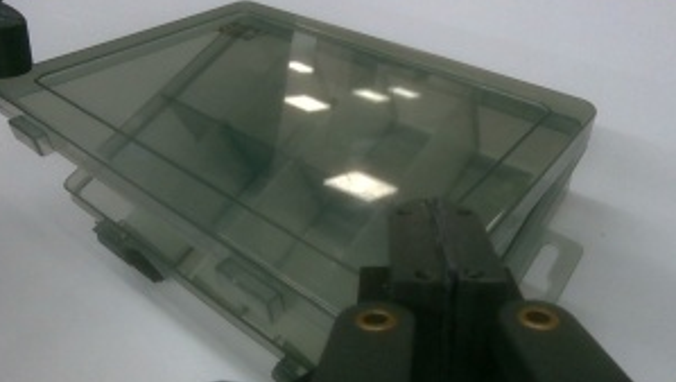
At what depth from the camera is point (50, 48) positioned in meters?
0.41

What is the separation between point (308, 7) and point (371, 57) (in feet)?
0.43

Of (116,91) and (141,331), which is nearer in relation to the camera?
(116,91)

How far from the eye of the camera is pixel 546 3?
0.28m

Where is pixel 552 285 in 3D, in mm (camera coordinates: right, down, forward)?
(86, 38, 188)

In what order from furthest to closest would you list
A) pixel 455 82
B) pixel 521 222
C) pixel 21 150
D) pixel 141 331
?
1. pixel 21 150
2. pixel 141 331
3. pixel 455 82
4. pixel 521 222

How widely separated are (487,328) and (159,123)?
0.17 meters

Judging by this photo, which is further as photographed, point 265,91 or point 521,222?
point 265,91

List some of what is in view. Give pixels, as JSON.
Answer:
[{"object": "tray", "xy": [179, 240]}]

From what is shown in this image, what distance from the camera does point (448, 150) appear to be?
0.20 meters

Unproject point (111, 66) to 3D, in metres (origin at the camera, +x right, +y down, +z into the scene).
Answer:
(-0.097, -0.054, 0.225)

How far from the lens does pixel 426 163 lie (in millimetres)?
198

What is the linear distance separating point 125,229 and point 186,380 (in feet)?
0.24

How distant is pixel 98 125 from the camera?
0.643ft

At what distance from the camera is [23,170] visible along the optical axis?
0.33 metres

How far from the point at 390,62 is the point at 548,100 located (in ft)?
0.25

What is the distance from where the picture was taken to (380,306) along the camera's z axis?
2.95 inches

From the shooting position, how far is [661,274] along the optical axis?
17.9 centimetres
